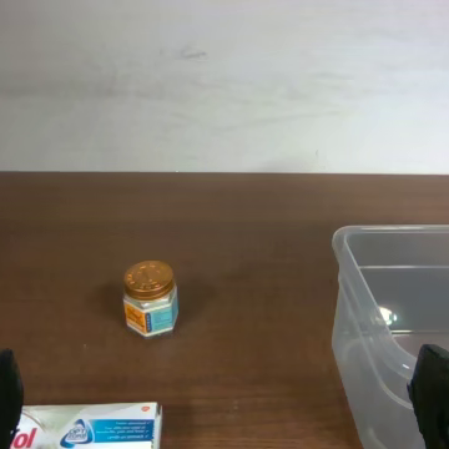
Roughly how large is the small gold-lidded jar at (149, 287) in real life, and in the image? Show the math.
Actual size ≈ 6.1 cm
Edge pixels: (147, 261), (153, 335)
Size in pixels = sqrt((153 - 147)^2 + (335 - 261)^2) = 74 px
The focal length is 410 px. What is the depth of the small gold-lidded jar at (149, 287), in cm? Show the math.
Depth = focal length * actual size / size in pixels = 410 * 6.1 / 74 = 33.8 cm
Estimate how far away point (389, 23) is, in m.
0.536
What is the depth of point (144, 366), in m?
0.310
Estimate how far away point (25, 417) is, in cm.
23.5
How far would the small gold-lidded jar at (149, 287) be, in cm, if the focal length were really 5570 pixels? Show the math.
Depth = focal length * actual size / size in pixels = 5570 * 6.1 / 74 = 459.1 cm
